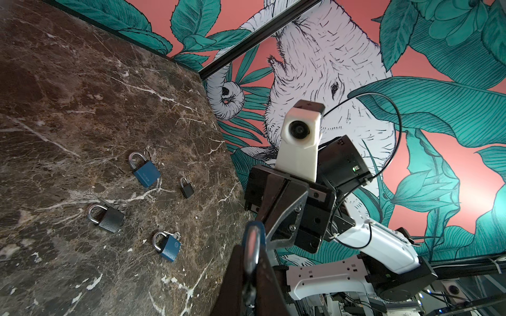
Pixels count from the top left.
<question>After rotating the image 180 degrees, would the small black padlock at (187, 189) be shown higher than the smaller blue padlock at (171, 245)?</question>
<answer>No.</answer>
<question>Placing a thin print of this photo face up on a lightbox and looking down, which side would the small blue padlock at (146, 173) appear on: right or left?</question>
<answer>Left.</answer>
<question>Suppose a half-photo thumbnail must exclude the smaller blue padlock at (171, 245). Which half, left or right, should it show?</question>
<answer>Right.</answer>
